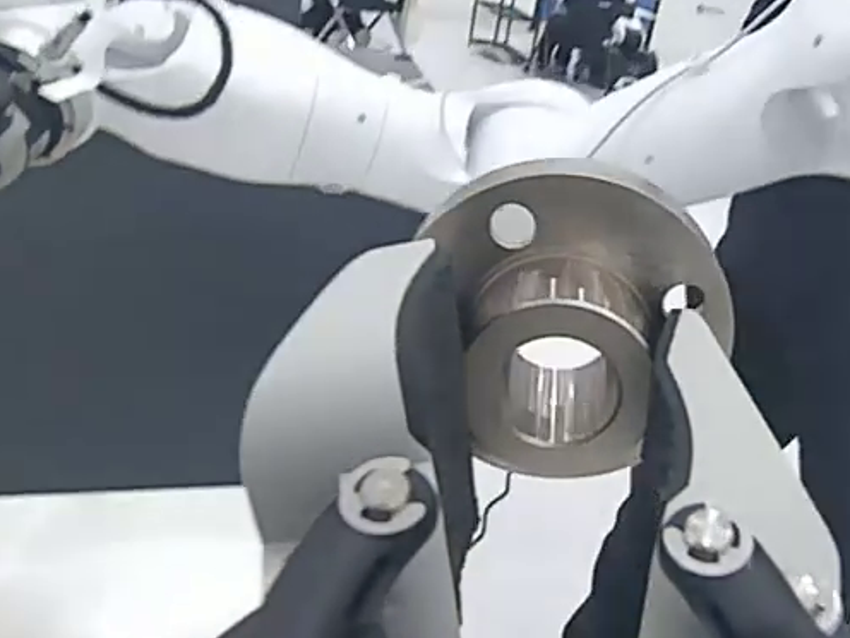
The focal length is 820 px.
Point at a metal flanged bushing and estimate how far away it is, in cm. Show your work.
Position in the image: (568, 256)
Opposite edges: (551, 162), (623, 467)
Span in the image = sqrt((623 - 551)^2 + (467 - 162)^2) = 313 px
Actual span ≈ 5.1 cm
Depth = focal length * actual span / span in the image = 820 * 5.1 / 313 = 13.4 cm
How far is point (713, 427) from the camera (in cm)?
10.5
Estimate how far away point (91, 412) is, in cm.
124.7
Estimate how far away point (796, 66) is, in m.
0.430
